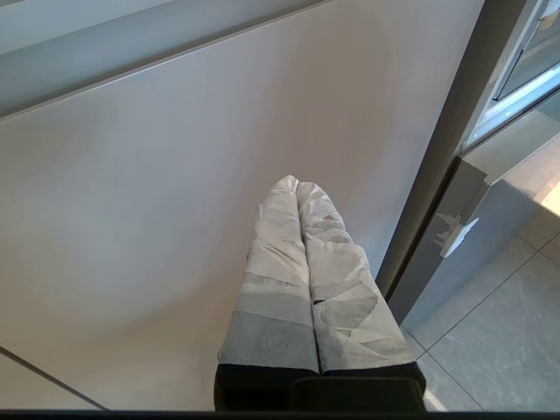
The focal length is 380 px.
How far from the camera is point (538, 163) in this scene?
0.64 m

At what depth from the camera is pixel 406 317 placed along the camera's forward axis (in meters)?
0.88

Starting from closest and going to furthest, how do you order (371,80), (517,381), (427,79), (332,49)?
(332,49) → (371,80) → (427,79) → (517,381)

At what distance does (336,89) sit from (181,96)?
0.14m

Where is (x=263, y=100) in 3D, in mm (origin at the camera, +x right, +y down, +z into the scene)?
(-13, -78, 272)

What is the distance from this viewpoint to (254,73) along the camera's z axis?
0.832 ft

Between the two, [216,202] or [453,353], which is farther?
[453,353]

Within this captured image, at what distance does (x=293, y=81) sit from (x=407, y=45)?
13.2 cm

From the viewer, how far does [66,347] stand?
0.30 metres

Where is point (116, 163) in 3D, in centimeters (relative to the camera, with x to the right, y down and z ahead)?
(-9.9, -2.8, 22.5)

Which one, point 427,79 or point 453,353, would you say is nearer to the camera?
point 427,79

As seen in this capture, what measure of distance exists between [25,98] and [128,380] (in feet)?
1.06

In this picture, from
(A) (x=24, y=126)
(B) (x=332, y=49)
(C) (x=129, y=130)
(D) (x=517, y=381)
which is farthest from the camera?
(D) (x=517, y=381)

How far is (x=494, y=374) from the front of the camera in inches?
43.15

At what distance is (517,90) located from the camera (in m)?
0.56

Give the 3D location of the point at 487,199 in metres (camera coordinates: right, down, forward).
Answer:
(0.298, -0.014, 0.563)

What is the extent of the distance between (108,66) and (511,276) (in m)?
1.40

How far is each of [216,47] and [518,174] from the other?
0.54 meters

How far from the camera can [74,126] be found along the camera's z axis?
19.6cm

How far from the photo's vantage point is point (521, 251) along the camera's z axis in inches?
52.51

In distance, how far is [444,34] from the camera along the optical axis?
37.0 cm

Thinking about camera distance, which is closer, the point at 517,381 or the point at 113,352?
the point at 113,352

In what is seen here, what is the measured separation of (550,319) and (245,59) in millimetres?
1346
